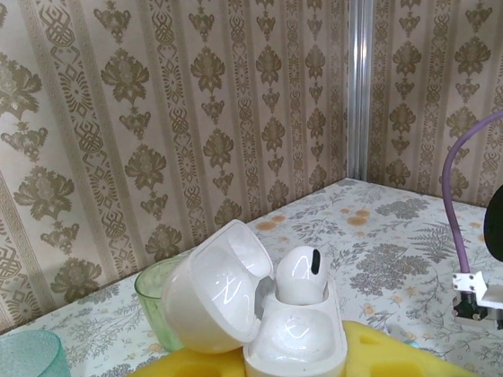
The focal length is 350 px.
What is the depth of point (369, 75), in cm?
86.6
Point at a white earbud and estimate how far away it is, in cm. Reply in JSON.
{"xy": [302, 271], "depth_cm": 9.7}
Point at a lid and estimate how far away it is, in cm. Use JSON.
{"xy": [208, 295], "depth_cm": 6.5}
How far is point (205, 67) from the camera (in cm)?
58.6
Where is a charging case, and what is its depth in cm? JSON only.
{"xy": [294, 345], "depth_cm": 7.0}
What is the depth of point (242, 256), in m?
0.098
